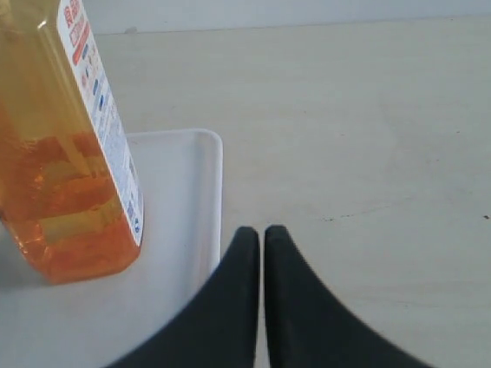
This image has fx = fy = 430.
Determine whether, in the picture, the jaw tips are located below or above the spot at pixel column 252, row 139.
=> below
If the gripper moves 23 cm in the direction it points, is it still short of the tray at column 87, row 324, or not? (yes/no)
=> no
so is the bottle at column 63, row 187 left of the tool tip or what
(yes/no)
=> yes
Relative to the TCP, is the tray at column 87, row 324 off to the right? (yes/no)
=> no
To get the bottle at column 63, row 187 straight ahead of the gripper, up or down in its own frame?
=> down
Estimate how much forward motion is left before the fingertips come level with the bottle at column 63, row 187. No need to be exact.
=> approximately 13 cm
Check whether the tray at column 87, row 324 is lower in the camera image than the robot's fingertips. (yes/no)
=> yes
